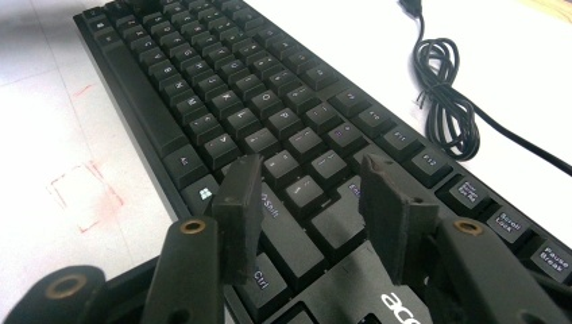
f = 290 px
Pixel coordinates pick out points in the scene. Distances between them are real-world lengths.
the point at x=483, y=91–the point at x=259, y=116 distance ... 165 millimeters
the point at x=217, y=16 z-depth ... 229 millimeters
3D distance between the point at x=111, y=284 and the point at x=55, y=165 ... 152 millimeters
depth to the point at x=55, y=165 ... 173 millimeters
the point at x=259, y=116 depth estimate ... 169 millimeters
